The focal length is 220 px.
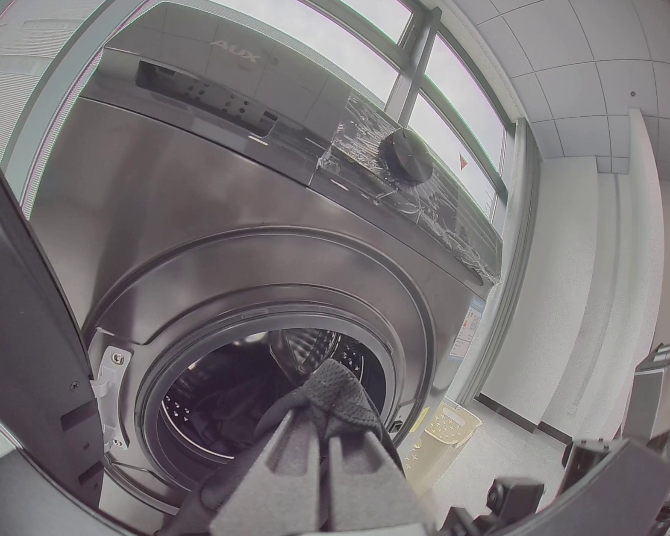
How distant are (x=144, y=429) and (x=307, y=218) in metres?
0.254

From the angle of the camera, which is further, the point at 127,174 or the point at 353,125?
the point at 353,125

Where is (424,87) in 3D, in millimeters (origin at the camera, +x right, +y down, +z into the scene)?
(587, -1140, 1120)

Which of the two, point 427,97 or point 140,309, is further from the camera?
point 427,97

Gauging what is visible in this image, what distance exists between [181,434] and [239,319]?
24.0 centimetres

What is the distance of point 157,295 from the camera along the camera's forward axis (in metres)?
0.135

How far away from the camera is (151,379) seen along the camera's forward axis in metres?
0.137

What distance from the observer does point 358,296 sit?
0.729 feet

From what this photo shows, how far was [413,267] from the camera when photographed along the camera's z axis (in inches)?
9.46

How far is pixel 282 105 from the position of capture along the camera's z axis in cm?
14.2

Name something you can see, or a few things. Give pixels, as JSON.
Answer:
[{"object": "cloth", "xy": [332, 398]}]

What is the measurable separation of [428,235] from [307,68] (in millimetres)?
203

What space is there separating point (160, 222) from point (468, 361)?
205.2 cm

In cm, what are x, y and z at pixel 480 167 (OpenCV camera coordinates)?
(122.2, -83.8, 158.0)

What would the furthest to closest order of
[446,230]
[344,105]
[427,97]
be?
[427,97] → [446,230] → [344,105]

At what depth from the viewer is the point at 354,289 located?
218mm

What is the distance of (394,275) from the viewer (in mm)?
233

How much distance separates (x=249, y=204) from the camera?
153 millimetres
